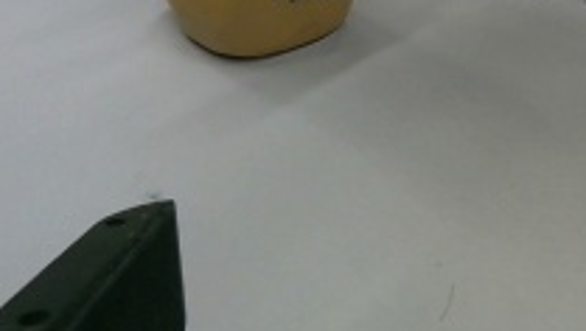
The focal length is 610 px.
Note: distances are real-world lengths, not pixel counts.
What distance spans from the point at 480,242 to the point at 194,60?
0.140 meters

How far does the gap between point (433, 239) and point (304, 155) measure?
0.057 metres

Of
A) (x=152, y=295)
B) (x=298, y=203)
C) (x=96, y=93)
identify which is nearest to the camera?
(x=152, y=295)

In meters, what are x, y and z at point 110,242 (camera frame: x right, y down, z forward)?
(-0.025, 0.011, 0.086)

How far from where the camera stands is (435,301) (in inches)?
7.10

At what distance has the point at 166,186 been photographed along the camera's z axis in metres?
0.210

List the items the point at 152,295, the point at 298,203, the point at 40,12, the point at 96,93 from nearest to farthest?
1. the point at 152,295
2. the point at 298,203
3. the point at 96,93
4. the point at 40,12

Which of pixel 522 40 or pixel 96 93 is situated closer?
pixel 96 93

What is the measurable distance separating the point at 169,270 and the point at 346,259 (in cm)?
10.3

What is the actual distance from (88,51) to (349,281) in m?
0.151

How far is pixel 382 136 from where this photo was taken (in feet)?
0.770

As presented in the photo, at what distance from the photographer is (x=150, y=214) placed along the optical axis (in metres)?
0.095

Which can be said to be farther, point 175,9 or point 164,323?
point 175,9

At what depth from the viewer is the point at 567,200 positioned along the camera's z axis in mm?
214

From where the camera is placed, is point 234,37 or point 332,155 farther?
point 234,37

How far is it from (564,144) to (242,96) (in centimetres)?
13.2

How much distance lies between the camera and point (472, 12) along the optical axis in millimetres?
310

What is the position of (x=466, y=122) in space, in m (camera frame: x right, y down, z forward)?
(0.072, -0.018, 0.244)

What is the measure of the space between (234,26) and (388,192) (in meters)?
0.092

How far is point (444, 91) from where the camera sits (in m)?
0.260

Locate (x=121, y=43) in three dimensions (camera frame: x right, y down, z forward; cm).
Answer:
(-7.1, -5.1, 26.8)

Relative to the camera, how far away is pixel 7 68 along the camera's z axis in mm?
251

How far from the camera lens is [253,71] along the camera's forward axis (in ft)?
0.855
